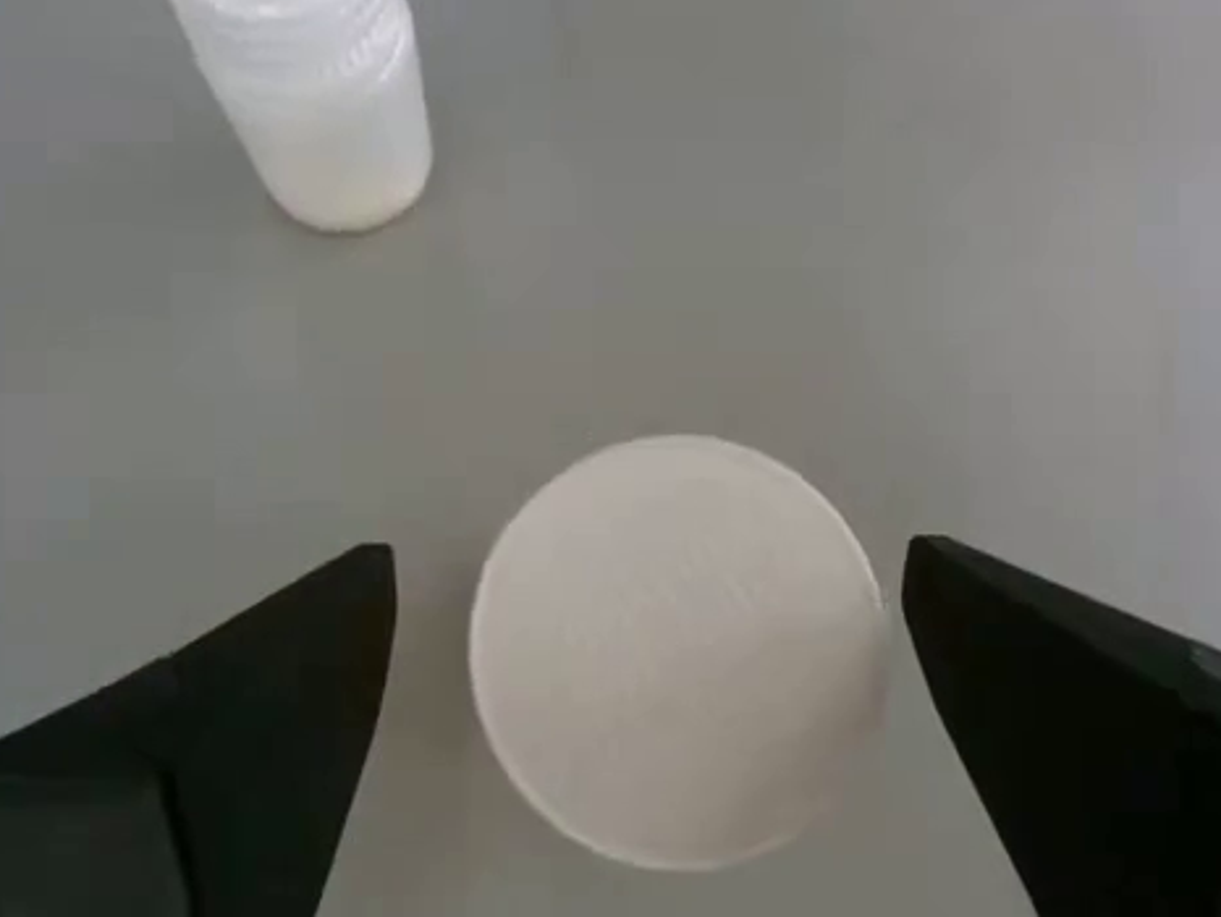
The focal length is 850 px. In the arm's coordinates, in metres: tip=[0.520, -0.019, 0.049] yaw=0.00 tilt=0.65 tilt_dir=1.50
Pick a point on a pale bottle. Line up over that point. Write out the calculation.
Pale bottle: pixel (318, 100)
Going straight down, the gripper lands at: (668, 582)
Offset right in the image ≈ -0.051 m
Offset up in the image ≈ 0.071 m
Image right, in the arm's axes = (cos(yaw), sin(yaw)) = (cos(0.00), sin(0.00)) = (1.000, 0.000)
Image up, in the arm's axes = (-sin(yaw), cos(yaw)) = (0.000, 1.000)
Move = offset right × image right + offset up × image up = -0.051 × (1.000, 0.000) + 0.071 × (0.000, 1.000) = (-0.051, 0.071) m
New position = tip + move = (0.520, -0.019) + (-0.051, 0.071) = (0.469, 0.052) m
Length of the move = √((-0.051)² + 0.071²) = 0.087 m
Lined up to begin with (within 0.02 m)? 0.087 ≥ 0.02, so no
